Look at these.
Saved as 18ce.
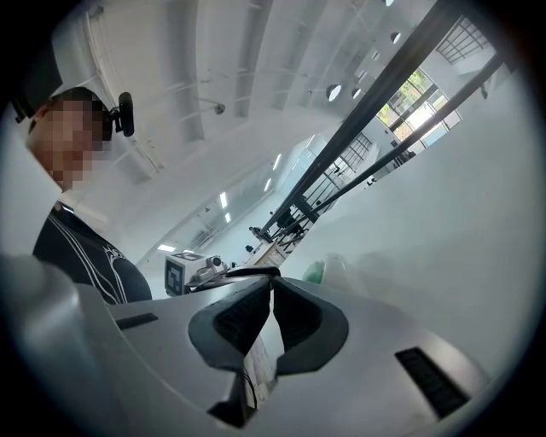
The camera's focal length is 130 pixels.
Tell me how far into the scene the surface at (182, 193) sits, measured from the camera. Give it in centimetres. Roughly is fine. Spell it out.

two hundred sixty centimetres

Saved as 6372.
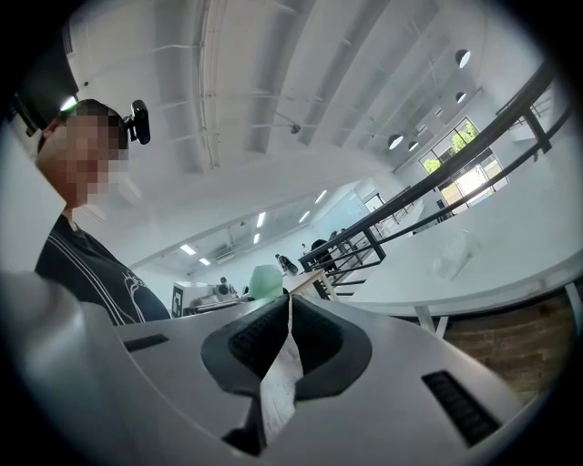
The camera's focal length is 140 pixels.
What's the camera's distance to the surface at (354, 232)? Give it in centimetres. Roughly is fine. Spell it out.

one hundred forty-one centimetres

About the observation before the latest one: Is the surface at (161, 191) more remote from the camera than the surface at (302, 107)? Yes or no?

no

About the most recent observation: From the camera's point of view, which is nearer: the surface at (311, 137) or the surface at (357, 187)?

the surface at (311, 137)

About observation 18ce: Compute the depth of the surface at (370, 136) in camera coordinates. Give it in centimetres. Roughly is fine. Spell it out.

five hundred twenty-one centimetres

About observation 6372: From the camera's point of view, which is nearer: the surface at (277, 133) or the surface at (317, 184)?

the surface at (277, 133)

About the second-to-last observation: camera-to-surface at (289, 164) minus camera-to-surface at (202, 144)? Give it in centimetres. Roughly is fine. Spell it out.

three hundred seventy-six centimetres

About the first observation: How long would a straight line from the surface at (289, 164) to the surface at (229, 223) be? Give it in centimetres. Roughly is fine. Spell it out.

four hundred seventy-three centimetres

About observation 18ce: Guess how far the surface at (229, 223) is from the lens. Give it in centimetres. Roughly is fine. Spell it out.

seven hundred fifteen centimetres

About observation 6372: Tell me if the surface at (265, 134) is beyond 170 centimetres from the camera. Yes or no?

yes

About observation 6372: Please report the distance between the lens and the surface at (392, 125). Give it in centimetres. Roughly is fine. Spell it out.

four hundred twenty-four centimetres

